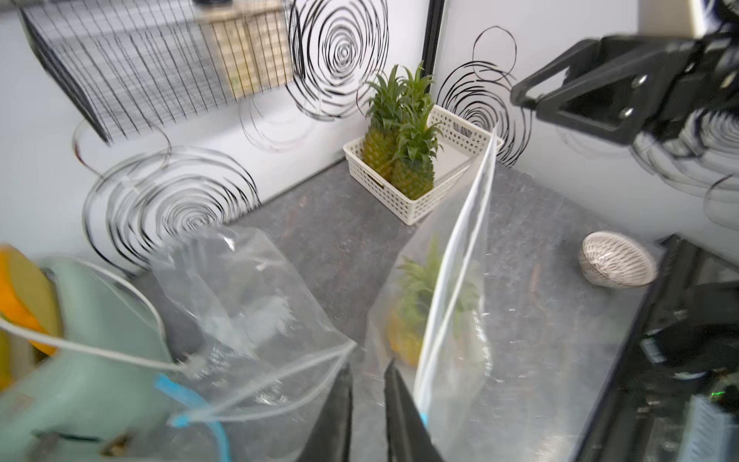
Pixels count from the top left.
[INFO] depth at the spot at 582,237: 57.7 centimeters
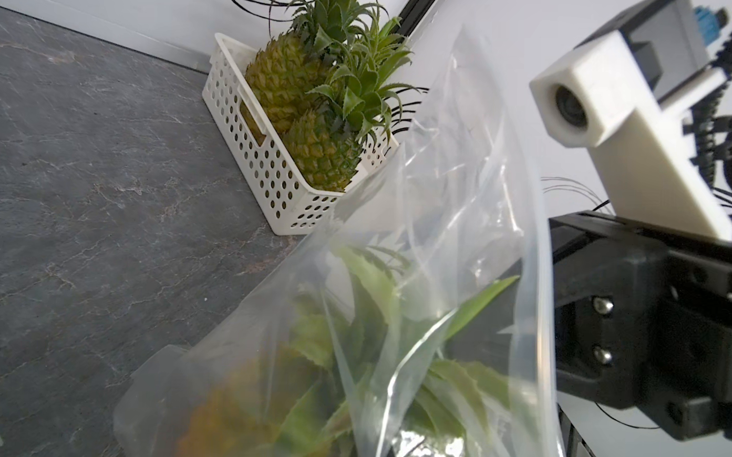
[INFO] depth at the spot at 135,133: 37.8 centimeters
